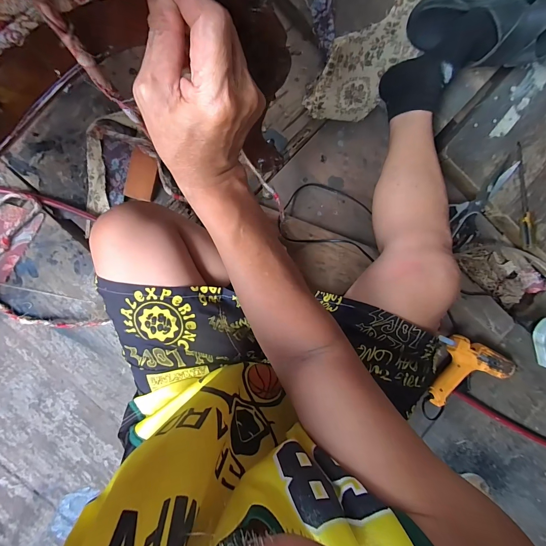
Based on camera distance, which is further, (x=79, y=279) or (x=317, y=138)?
(x=317, y=138)

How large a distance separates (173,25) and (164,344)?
363 mm

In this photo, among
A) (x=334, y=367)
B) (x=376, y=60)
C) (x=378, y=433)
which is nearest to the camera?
(x=378, y=433)

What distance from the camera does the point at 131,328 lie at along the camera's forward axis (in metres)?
0.422

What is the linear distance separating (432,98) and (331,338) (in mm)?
515

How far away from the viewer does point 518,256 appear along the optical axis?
27.54 inches

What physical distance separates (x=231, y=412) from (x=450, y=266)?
34.4 centimetres

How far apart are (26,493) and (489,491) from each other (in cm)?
94.0

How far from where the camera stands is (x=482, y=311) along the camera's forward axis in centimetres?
67.1

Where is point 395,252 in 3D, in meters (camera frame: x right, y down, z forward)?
(0.186, -0.031, 0.463)

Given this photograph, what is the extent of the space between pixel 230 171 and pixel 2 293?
579 millimetres

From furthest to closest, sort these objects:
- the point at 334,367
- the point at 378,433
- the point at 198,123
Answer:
the point at 334,367 → the point at 378,433 → the point at 198,123

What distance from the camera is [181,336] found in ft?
1.416

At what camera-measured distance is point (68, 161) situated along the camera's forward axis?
1.915 feet

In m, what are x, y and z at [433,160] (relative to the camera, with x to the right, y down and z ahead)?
(0.275, -0.193, 0.521)

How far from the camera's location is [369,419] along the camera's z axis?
257 mm

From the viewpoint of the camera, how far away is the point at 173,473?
22.2 cm

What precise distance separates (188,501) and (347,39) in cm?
77.5

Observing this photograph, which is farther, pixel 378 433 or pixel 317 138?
pixel 317 138

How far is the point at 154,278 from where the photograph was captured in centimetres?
41.0

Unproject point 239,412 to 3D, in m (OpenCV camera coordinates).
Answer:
(-0.039, 0.160, 0.348)

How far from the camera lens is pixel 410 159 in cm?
51.9
